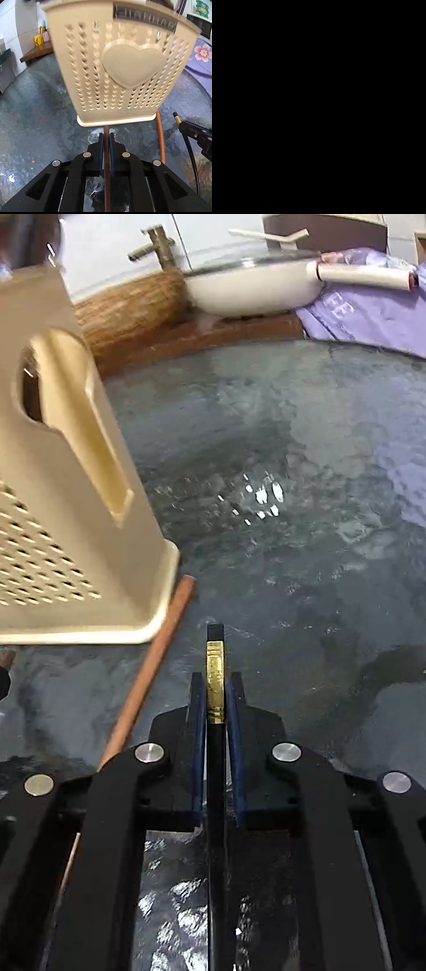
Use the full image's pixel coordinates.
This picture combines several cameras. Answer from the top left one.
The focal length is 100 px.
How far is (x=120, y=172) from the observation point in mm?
61

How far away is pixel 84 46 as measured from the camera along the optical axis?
6.3 centimetres

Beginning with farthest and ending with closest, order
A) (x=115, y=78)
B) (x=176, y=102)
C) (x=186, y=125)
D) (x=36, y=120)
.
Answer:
(x=176, y=102), (x=36, y=120), (x=186, y=125), (x=115, y=78)

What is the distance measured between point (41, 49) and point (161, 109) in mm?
770

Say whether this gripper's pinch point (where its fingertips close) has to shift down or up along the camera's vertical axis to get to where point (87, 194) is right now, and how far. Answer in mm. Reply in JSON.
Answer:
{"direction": "down", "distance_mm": 70}

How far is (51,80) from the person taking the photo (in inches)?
9.27

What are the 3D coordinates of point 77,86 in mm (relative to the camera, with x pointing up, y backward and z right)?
(19, -93, -27)

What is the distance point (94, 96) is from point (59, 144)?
9.2cm

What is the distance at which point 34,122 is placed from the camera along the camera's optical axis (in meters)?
0.151

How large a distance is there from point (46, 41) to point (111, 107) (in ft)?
3.262

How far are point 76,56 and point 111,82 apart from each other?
0.135 feet

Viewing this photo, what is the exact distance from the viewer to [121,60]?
0.074m

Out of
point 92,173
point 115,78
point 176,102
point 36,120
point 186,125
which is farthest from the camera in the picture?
point 176,102

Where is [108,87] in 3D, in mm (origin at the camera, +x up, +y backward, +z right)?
(18, -99, 2)

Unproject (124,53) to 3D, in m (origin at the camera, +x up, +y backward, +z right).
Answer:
(0.041, -0.069, 0.014)

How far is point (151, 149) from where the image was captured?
0.127 metres

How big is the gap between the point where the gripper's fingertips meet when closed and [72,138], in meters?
0.052

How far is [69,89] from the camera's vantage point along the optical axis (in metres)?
0.096

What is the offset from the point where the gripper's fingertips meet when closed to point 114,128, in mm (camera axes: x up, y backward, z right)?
(6, -22, 12)

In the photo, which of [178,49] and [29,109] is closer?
[178,49]

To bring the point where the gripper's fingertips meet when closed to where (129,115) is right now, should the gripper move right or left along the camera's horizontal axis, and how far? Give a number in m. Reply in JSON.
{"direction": "right", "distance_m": 0.034}

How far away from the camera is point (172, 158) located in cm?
11.4

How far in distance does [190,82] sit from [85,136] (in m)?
0.395

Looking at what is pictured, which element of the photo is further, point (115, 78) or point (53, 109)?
point (53, 109)

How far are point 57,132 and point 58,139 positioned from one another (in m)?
0.012

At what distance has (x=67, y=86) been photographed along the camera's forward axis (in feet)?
0.303
